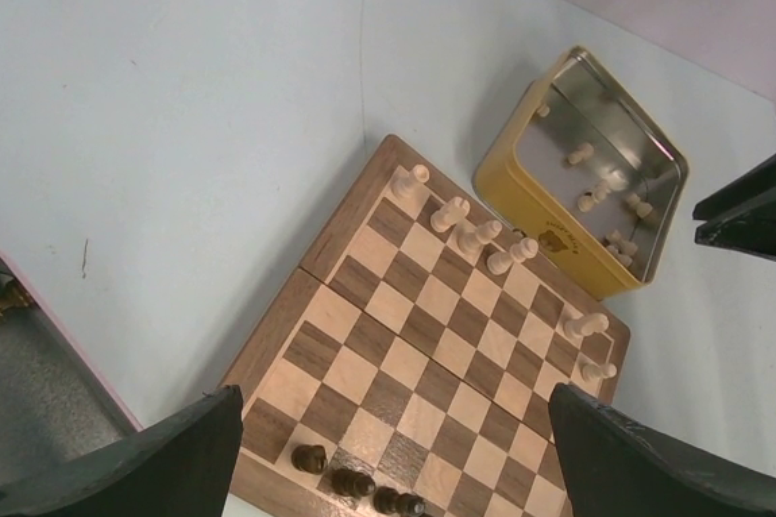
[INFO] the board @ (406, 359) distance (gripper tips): 23 cm
